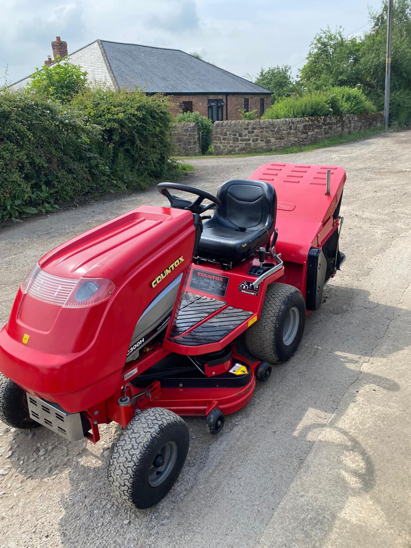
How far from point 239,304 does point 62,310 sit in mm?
1600

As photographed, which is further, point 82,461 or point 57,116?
point 57,116

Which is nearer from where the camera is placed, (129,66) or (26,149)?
(26,149)

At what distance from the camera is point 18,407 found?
282 cm

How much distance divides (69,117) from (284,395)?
7.80 m

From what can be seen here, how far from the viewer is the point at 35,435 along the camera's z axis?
2.98 m

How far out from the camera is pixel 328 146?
52.7 ft

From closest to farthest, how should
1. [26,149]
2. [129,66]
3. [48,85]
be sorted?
[26,149], [48,85], [129,66]

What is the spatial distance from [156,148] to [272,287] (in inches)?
327

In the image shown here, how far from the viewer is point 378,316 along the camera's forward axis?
14.4ft

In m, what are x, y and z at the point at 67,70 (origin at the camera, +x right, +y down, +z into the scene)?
(-3.86, -5.70, 12.62)

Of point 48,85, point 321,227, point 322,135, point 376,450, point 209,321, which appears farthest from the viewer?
point 322,135

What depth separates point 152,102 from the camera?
10922mm

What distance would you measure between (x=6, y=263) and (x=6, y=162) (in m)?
2.58

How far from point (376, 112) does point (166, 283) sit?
2103cm

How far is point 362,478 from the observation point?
2541mm

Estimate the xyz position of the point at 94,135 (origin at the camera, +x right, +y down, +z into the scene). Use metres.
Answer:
(-2.37, -2.97, 9.65)

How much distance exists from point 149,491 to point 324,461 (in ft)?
3.46

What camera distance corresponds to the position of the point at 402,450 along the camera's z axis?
8.95ft

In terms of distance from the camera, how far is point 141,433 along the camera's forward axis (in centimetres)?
229

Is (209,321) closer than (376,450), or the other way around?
(376,450)

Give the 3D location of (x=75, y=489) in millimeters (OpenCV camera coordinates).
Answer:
(-737, 1220, 2561)

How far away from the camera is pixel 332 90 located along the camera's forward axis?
19328mm
